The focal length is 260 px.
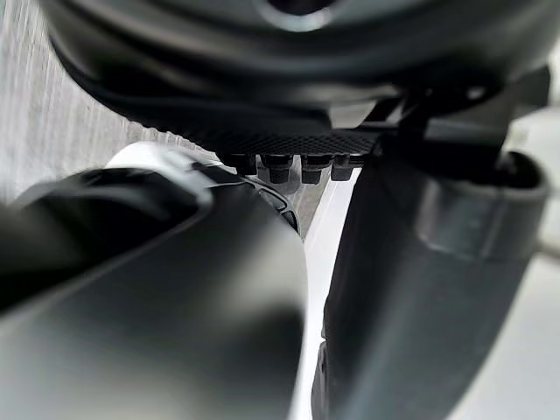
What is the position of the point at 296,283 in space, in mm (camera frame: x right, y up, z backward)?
(2, -30, -128)

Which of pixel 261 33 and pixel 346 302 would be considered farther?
pixel 346 302

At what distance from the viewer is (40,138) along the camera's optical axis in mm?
589

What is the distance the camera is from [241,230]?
141 mm

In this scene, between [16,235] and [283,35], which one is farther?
[16,235]

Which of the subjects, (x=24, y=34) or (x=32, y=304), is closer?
(x=32, y=304)

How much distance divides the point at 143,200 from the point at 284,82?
104mm

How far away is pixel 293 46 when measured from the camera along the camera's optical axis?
0.042 meters

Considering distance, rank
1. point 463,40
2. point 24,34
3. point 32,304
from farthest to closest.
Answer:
point 24,34
point 32,304
point 463,40

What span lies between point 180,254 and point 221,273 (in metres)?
0.017

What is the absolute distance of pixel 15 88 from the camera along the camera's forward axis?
556 mm

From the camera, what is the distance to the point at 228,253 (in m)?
0.117

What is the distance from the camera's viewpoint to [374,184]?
0.188 feet

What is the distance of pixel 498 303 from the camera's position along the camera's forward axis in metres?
0.045

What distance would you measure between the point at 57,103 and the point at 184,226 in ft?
2.315

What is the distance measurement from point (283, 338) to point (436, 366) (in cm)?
5.7

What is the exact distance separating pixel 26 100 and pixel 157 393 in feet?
2.682

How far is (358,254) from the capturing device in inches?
2.44

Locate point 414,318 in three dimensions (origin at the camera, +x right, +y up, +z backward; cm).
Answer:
(2.3, -1.8, -5.0)

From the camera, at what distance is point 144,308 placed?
0.074m

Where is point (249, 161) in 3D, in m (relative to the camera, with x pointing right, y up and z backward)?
(-0.020, 0.028, -0.118)

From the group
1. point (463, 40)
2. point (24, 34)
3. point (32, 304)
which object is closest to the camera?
point (463, 40)

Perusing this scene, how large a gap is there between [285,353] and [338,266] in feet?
0.140
